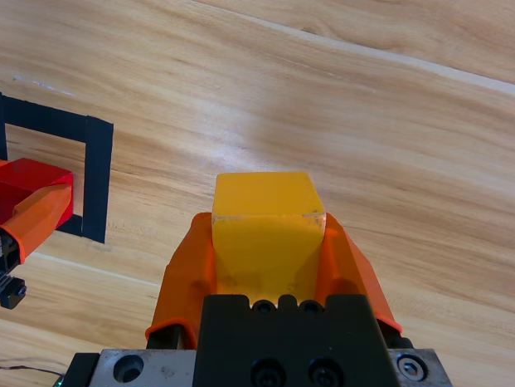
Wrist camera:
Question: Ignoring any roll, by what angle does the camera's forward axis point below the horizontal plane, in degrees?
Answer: 69 deg

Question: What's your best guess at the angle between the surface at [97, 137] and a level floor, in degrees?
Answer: 0 deg

